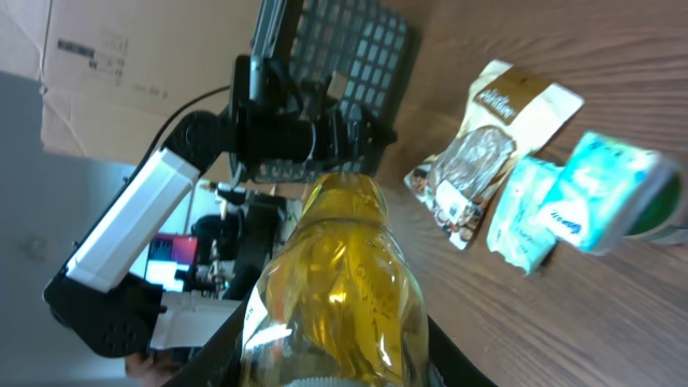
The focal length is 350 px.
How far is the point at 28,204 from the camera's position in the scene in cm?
332.4

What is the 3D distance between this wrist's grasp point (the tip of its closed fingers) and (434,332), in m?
0.03

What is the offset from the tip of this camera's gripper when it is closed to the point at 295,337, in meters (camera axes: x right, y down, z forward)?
(-0.010, -0.003, -0.019)

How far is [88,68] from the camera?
779 millimetres

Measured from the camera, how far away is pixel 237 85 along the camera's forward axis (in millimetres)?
415

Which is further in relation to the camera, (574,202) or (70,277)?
(70,277)

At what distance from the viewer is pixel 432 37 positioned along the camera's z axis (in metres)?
0.65

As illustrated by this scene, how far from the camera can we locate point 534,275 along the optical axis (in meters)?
0.38

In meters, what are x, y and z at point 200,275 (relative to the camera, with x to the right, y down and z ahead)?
(-1.146, 0.688, 2.838)

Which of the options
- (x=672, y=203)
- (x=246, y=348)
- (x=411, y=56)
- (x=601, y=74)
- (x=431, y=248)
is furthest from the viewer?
(x=411, y=56)

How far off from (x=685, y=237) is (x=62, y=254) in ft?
15.12

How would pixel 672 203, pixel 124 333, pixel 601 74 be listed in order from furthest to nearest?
1. pixel 124 333
2. pixel 601 74
3. pixel 672 203

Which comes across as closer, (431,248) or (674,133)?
(674,133)

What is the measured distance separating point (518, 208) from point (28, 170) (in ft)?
13.89

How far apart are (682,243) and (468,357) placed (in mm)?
318

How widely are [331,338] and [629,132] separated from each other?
1.231ft

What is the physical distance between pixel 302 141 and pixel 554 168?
0.29 meters

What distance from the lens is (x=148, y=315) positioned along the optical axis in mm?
430

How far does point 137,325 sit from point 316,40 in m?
0.49

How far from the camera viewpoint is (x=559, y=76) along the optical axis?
39.5 centimetres

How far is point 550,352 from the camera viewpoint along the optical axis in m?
0.34

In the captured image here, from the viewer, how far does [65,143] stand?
2.680 feet

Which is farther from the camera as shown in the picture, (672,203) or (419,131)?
(419,131)

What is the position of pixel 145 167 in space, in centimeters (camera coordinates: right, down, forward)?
(-22.4, -2.8, 39.8)

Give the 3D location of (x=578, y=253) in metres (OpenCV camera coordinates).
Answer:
(0.234, 0.061, 0.340)

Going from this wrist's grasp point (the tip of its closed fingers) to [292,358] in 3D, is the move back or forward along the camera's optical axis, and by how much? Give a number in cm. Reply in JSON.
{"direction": "back", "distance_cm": 2.2}

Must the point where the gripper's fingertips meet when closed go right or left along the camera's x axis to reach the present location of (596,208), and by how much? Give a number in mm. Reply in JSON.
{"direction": "right", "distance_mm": 171}
